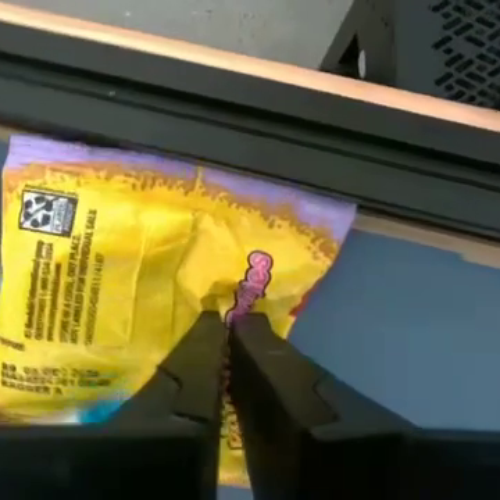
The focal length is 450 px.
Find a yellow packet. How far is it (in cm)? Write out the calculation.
Location: (150, 240)
Edges: (3, 278), (300, 306)
Size in the image = √((300 − 3)² + (306 − 278)²) = 298 px
Physical size ≈ 6.7 cm
Depth = focal length × physical size ÷ size in the image = 450 × 6.7 ÷ 298 = 10.1 cm
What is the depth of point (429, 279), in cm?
10.1
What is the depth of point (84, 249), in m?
0.10
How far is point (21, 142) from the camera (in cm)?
9.8
